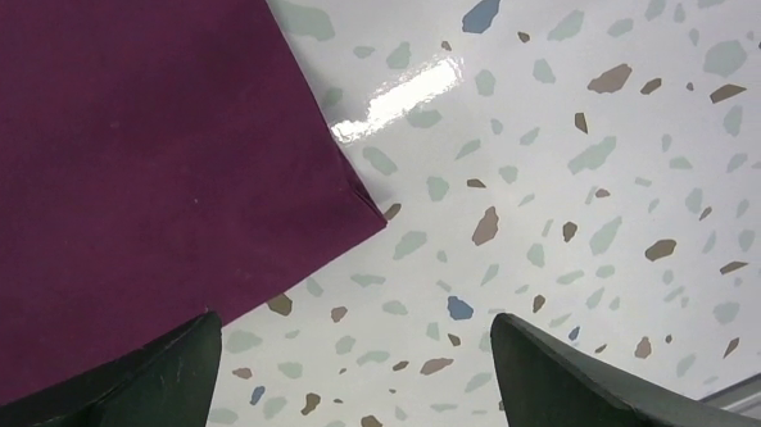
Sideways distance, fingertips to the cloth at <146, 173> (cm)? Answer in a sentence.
Centering the tool tip on the cloth at <146, 173> calls for a sideways translation of 9.1 cm left.
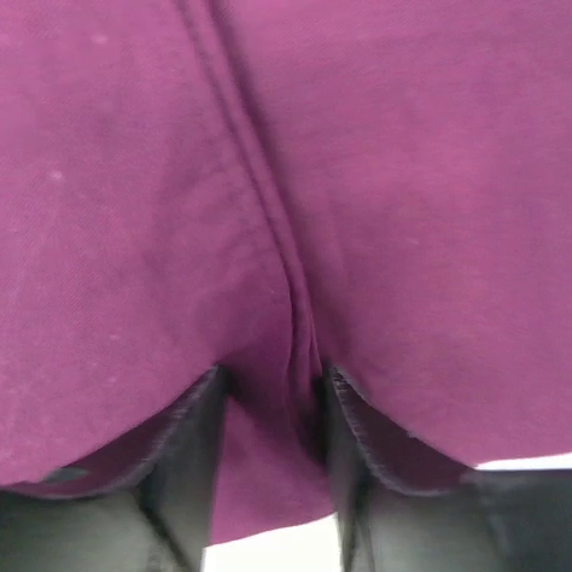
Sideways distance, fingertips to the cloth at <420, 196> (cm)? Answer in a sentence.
Centering the tool tip on the cloth at <420, 196> calls for a sideways translation of 4.5 cm right.
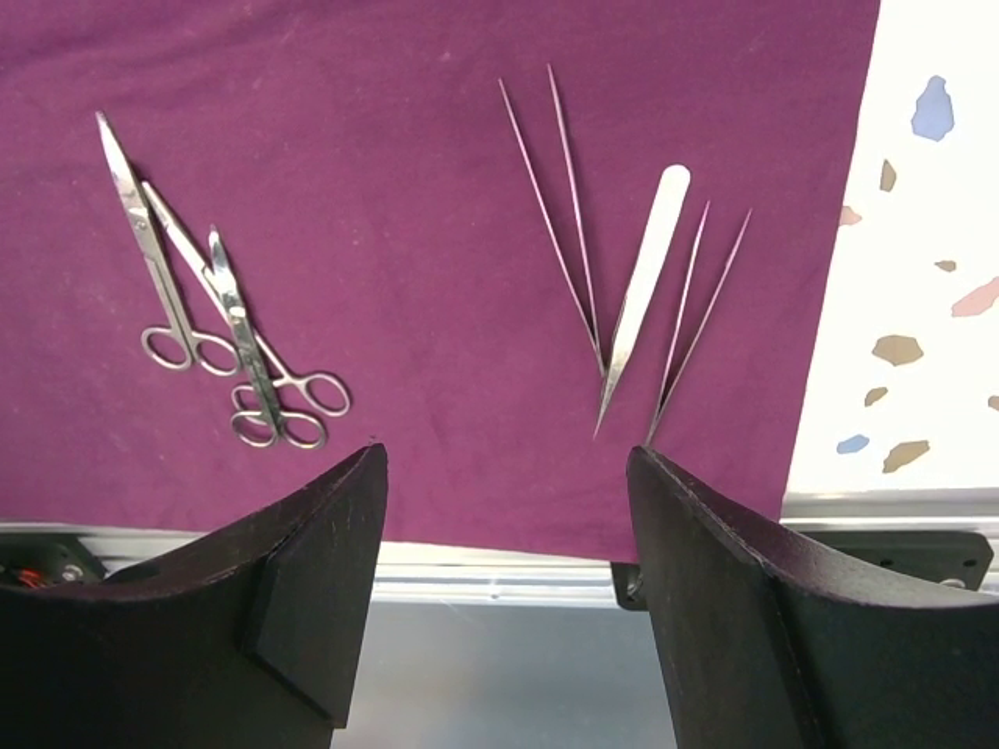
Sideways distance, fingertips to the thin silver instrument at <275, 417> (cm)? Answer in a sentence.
Centering the tool tip on the thin silver instrument at <275, 417> calls for a sideways translation of 12.9 cm left.
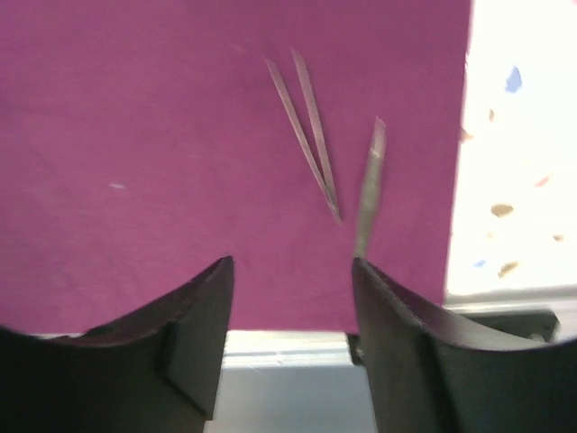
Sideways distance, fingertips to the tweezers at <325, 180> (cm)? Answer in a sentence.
Centering the tool tip on the tweezers at <325, 180> calls for a sideways translation of 2.4 cm right.
